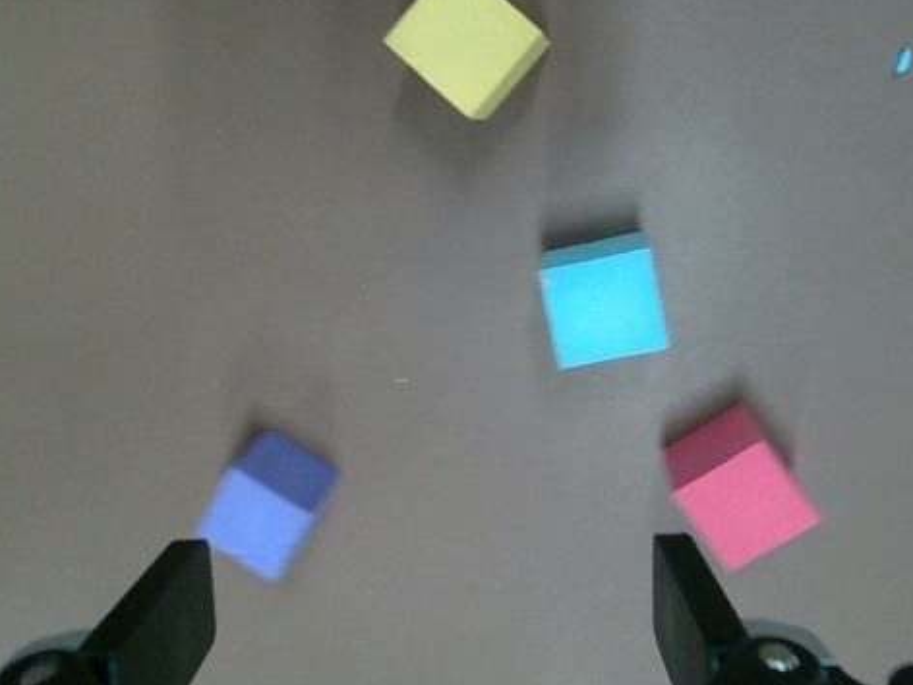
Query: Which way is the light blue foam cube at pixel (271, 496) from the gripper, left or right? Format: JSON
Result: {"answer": "left"}
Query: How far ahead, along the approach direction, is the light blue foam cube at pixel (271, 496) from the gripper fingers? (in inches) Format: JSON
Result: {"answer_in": 11.4}
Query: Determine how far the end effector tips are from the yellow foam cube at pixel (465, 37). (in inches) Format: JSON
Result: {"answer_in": 11.4}
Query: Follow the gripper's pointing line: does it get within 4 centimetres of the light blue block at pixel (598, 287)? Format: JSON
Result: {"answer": false}
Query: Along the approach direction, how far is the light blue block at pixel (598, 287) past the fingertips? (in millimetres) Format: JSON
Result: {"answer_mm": 249}
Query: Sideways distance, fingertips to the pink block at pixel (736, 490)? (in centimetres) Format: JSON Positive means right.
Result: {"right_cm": 15.5}
